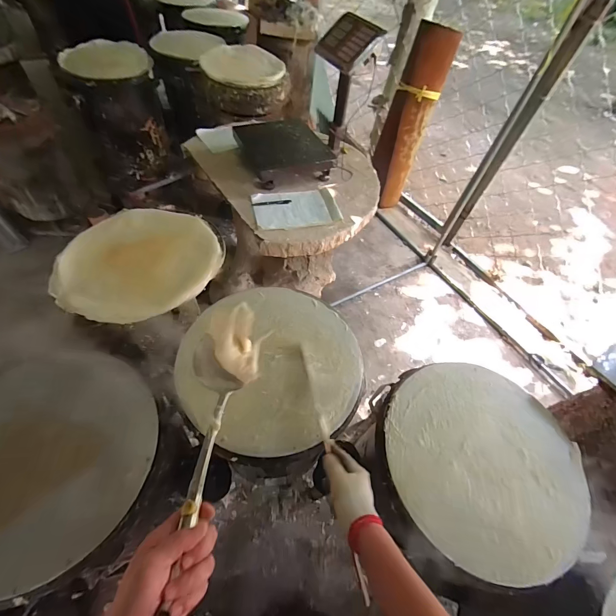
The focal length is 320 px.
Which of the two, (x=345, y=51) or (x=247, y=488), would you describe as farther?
(x=247, y=488)

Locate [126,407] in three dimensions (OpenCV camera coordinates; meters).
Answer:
(-0.335, 0.184, 0.593)

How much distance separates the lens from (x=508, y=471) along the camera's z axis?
61.0 cm

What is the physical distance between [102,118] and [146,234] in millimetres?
1194

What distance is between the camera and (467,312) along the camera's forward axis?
6.221 ft

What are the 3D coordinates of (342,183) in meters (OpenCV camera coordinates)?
(0.134, -0.491, 1.268)

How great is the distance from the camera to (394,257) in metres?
2.144

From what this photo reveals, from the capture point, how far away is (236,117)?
1.591 meters

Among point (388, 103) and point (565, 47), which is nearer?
point (565, 47)

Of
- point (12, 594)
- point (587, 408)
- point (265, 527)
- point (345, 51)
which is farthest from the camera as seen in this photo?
point (265, 527)

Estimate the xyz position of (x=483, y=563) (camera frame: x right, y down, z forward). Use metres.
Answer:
(0.292, 0.425, 0.536)

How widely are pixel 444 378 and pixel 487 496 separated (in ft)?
0.747

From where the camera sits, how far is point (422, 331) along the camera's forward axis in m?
1.787

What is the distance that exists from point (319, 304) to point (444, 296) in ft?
4.579

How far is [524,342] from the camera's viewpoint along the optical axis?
1.884 metres

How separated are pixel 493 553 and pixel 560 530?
13.5 centimetres

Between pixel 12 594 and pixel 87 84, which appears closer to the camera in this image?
pixel 12 594

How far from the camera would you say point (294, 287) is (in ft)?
4.589

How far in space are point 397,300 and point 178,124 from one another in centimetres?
179.4

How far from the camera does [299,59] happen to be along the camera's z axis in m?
1.958

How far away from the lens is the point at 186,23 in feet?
6.930

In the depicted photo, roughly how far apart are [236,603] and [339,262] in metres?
1.681

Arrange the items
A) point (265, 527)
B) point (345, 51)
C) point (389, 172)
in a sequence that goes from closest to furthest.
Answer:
point (345, 51)
point (265, 527)
point (389, 172)
